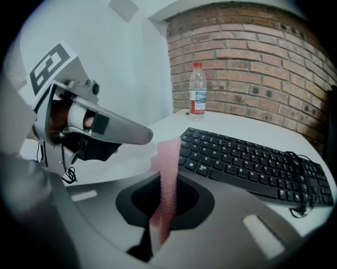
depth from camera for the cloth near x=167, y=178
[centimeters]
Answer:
7.5 centimeters
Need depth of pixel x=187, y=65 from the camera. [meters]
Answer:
0.395 meters
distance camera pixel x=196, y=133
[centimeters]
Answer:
19.1 centimeters
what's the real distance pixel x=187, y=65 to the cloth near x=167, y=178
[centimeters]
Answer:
56.9 centimeters
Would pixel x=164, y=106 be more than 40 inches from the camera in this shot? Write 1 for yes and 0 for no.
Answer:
0
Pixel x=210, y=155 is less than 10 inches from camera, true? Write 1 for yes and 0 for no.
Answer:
1
